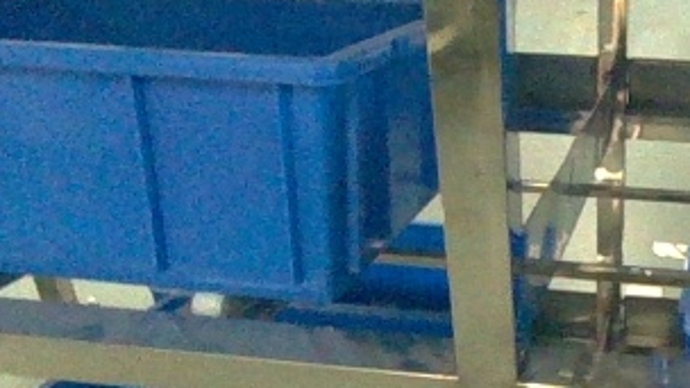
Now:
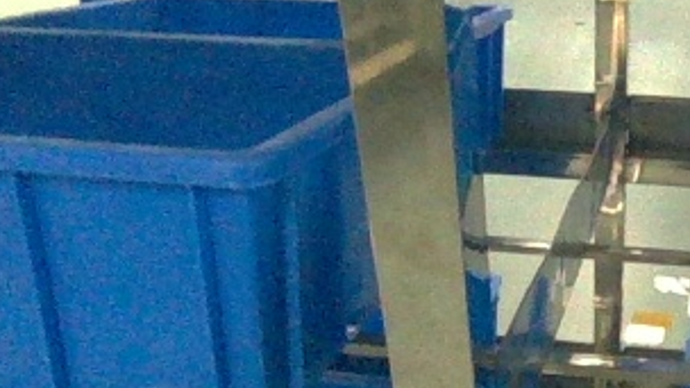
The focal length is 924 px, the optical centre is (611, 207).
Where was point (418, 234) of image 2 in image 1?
[469, 100]
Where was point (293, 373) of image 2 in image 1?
[352, 256]
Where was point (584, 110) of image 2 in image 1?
[588, 71]
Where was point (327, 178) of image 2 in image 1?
[379, 90]
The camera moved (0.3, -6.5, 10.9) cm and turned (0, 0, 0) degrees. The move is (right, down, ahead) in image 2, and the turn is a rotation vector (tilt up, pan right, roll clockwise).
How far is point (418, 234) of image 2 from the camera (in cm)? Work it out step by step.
Same point in image 1: (469, 100)
Lens distortion: small
Corrected for the turn = (469, 100) rotated by (0, 0, 0) degrees = (469, 100)
Shift in y = 100 - 234 = -134 px
Pixels from centre = 100 - 207 = -107 px
Depth = (focal length * move down - pixels from centre * move ahead) / shift = (924 * (-6.5) - (-107) * 10.9) / (-134) = (-6006 - (-1166.3)) / (-134) = -4839.7 / (-134) = 36.1 cm
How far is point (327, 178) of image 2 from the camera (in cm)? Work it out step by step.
Same point in image 1: (379, 90)
Lens distortion: small
Corrected for the turn = (379, 90) rotated by (0, 0, 0) degrees = (379, 90)
Shift in y = 90 - 178 = -88 px
Pixels from centre = 90 - 207 = -117 px
Depth = (focal length * move down - pixels from centre * move ahead) / shift = (924 * (-6.5) - (-117) * 10.9) / (-88) = (-6006 - (-1275.3)) / (-88) = -4730.7 / (-88) = 53.8 cm
